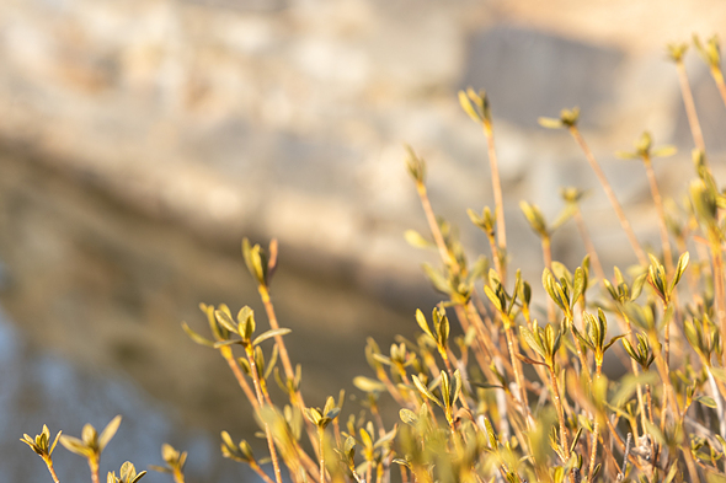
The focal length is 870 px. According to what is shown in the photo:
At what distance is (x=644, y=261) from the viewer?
1.92 m

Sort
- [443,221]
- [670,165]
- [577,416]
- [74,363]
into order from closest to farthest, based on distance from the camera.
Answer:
[577,416]
[443,221]
[670,165]
[74,363]

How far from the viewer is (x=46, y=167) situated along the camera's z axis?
26.9 feet

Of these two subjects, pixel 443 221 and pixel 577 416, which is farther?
pixel 443 221

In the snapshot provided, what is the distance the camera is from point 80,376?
549 cm

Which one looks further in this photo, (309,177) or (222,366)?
(309,177)

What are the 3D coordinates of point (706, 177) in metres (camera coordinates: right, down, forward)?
(0.54, -0.10, 1.33)

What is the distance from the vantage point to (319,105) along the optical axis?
6488 millimetres

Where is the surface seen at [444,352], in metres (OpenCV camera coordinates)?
(0.11, 0.15, 1.19)

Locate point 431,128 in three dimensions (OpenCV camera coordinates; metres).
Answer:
(0.45, -0.75, 5.76)

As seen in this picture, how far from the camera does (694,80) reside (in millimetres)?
4611

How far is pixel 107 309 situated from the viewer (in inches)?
246

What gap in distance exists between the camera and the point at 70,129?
8323mm

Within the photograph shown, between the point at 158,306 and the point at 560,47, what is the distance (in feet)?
10.6

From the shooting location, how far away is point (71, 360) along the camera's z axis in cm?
567

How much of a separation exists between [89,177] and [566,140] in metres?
4.49

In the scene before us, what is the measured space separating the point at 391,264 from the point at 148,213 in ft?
7.83

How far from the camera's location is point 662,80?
4.89 m

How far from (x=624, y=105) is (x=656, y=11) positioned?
95 centimetres

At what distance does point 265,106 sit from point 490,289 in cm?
597

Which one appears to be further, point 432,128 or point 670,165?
point 432,128

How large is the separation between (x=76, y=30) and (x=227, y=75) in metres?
2.03

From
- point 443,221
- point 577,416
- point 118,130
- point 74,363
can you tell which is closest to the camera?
point 577,416
